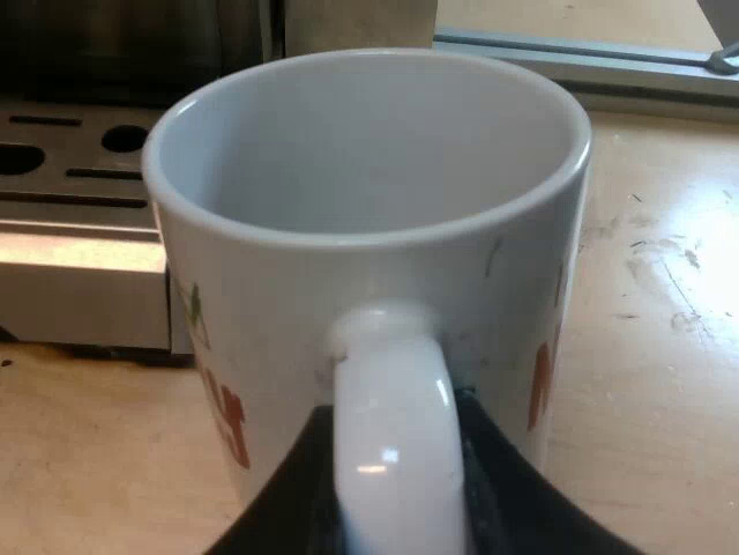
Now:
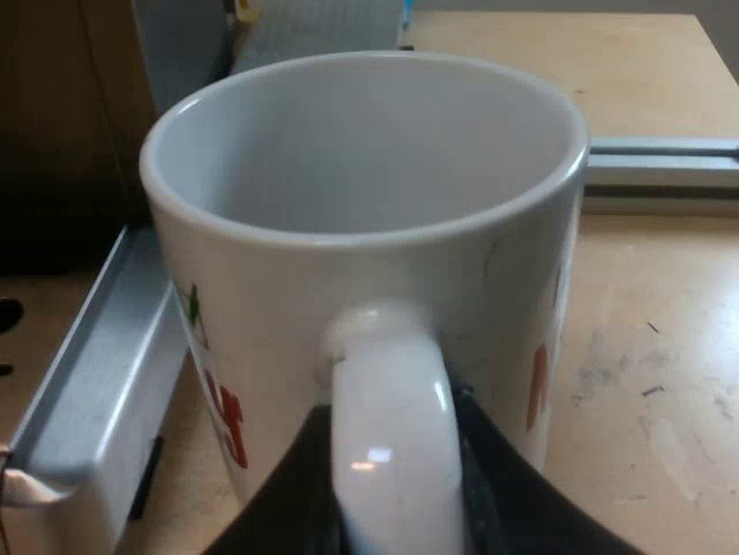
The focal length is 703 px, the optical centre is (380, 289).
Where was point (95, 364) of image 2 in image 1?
hidden
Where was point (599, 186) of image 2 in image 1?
[593, 85]
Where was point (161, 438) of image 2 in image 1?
hidden
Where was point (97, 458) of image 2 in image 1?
hidden
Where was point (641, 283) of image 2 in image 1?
[626, 166]
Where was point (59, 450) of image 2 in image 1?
hidden
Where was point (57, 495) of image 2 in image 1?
hidden
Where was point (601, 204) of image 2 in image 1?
[592, 101]
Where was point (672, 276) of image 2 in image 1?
[650, 162]
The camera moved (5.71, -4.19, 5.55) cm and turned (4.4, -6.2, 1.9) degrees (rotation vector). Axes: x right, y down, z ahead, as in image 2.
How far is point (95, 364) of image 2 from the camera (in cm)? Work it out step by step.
Match in image 1: hidden, so can't triangulate
Depth by eye ~ 23.1 cm
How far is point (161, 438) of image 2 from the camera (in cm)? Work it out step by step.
Match in image 1: hidden, so can't triangulate
Depth by eye ~ 27.2 cm
